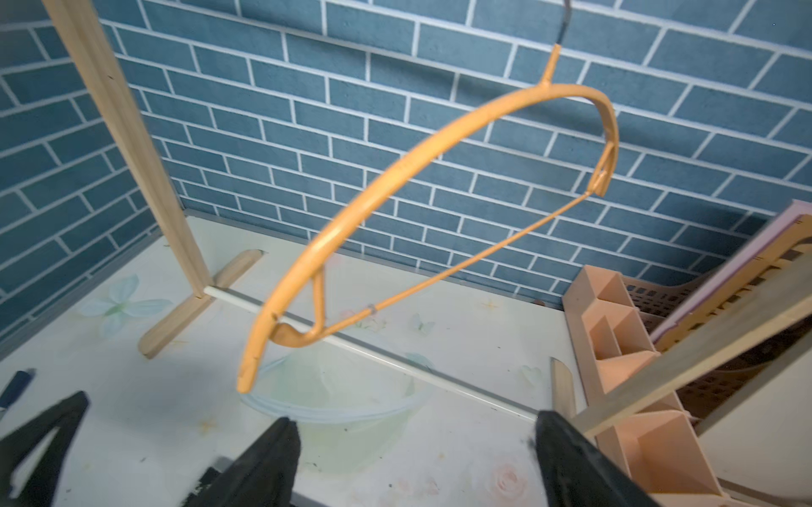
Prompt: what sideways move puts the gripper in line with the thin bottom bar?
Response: 94 millimeters to the left

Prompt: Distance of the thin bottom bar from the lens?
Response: 464 millimeters

